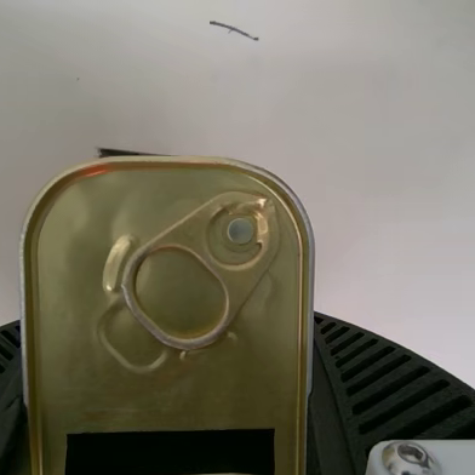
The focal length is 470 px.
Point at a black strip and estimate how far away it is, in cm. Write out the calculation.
Location: (171, 456)
Edges: (66, 457), (274, 451)
Apparent size = sqrt((274 - 66)**2 + (457 - 451)**2) = 208 px
Real size ~ 4.1 cm
Depth = focal length * real size / apparent size = 470 * 4.1 / 208 = 9.3 cm
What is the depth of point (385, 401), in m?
0.086
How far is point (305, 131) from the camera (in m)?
0.205
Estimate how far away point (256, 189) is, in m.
0.092
